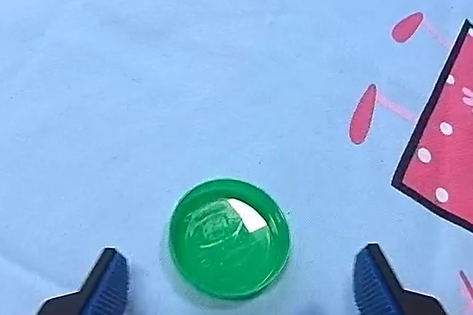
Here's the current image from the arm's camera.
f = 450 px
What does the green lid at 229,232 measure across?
To grasp the green lid at 229,232, the gripper must open about 1.5 inches.
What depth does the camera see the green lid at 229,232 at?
The estimated depth of the green lid at 229,232 from the camera is 5.4 inches.
